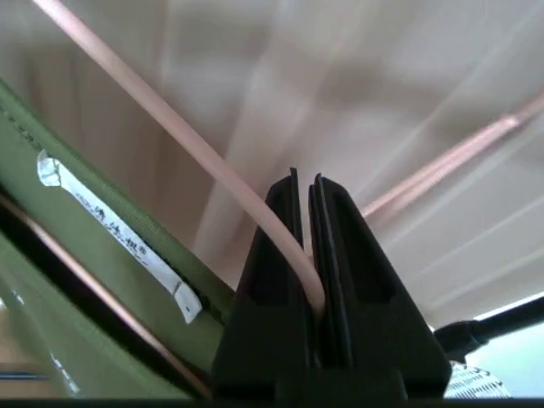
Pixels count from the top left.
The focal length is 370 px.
If you stretched a string from the spot at 508,92 straight to the spot at 372,67, how long would it be? I need it in centimetres.
Around 20.3 centimetres
Is it the case that the spot at 316,110 is closer to the camera than the spot at 358,166?
Yes
what's the gap in depth from the spot at 396,19 to the spot at 317,77
I need it in centimetres.
Around 6.2 centimetres
what is distance of the spot at 489,93 to the camera
I need it in centimetres.
Around 47.1 centimetres
I'd like to know the distance between the spot at 396,19 and the spot at 489,93. I need it in centimetres.
Around 19.6 centimetres
